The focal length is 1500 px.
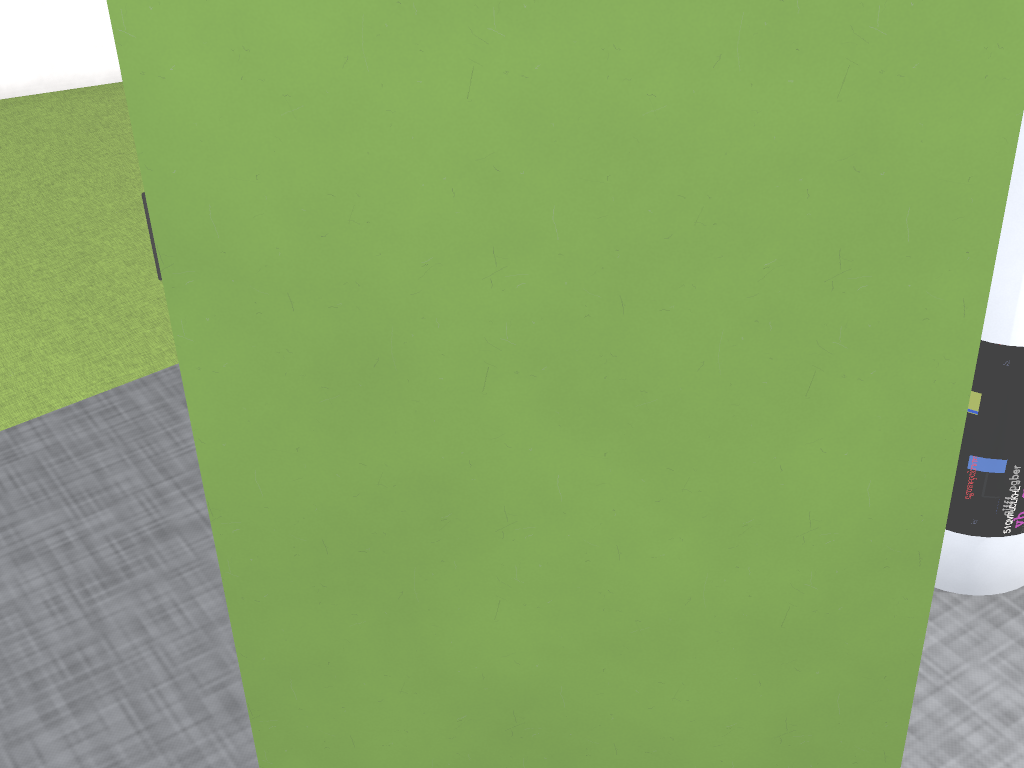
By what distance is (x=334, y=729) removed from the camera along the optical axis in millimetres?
491

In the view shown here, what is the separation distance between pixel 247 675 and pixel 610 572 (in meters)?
0.125

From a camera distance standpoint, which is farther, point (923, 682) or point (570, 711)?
point (923, 682)

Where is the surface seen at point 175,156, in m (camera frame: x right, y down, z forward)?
(-0.083, -0.056, 0.369)

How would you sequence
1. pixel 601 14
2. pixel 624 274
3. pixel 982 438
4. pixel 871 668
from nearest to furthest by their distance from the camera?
pixel 601 14, pixel 624 274, pixel 871 668, pixel 982 438

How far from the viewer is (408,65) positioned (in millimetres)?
350

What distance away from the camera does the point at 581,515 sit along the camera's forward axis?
43.0cm

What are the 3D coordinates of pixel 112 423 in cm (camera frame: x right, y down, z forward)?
(-24.1, 2.4, 90.8)

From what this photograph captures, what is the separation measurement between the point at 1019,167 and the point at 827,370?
0.940 feet

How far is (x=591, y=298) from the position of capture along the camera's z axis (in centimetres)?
38.6

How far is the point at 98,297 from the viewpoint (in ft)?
8.377

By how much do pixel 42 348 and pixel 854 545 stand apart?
2183mm

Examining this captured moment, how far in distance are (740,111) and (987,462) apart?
0.417m

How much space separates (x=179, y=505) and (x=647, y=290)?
0.520 m

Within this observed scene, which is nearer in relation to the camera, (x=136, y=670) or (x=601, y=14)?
(x=601, y=14)

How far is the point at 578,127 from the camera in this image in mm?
357

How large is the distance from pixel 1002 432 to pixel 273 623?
0.392m

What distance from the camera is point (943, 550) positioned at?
75.8cm

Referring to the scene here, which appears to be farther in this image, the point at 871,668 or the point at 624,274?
the point at 871,668

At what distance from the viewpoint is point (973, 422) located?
70.8 centimetres

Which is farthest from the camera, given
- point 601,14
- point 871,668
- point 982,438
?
point 982,438

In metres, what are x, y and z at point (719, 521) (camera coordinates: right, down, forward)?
(0.059, 0.039, 0.428)

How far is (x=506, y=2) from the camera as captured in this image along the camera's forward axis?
0.340 metres
